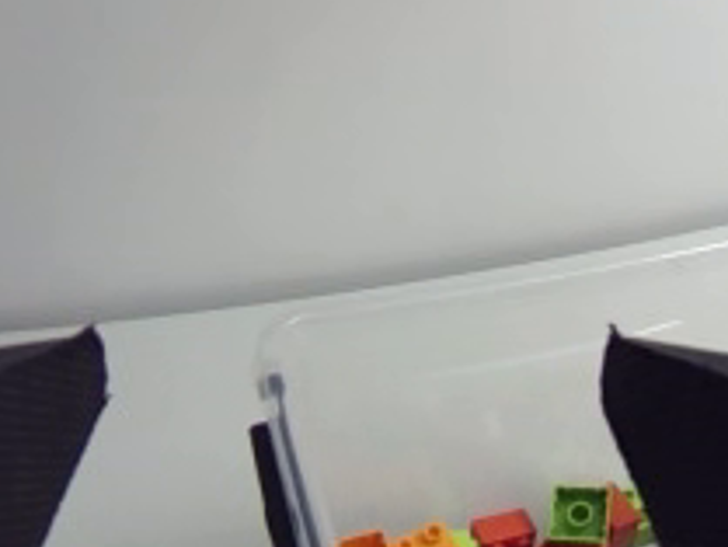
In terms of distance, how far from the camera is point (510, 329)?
0.362 m

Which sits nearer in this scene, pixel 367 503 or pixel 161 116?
pixel 367 503

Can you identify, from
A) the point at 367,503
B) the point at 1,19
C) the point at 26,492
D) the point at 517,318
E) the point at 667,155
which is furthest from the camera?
the point at 667,155

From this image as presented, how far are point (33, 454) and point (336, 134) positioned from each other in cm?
50.7

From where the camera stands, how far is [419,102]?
580 millimetres

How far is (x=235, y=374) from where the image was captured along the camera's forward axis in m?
0.558

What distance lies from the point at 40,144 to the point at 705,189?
23.51 inches

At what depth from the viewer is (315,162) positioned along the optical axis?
58.5 cm

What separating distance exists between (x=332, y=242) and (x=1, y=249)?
0.260m

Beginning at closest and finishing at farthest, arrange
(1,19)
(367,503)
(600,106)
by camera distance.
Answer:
1. (367,503)
2. (1,19)
3. (600,106)

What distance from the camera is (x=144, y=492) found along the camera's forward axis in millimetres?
464

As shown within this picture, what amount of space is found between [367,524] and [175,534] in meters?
0.123

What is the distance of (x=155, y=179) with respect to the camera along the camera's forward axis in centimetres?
55.7

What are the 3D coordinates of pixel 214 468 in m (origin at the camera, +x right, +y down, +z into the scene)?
(-0.094, 0.126, 0.486)

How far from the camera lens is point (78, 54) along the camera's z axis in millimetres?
490

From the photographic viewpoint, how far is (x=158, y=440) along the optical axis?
503mm

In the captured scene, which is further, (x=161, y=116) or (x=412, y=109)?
(x=412, y=109)

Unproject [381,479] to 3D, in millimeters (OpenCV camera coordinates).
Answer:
(9, 102, 383)

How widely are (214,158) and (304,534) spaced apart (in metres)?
0.364

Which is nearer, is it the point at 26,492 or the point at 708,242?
the point at 26,492

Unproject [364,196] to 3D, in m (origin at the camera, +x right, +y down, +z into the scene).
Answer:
(0.000, -0.060, 0.614)

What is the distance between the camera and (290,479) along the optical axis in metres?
0.274

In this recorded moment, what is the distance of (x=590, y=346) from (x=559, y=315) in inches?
1.16
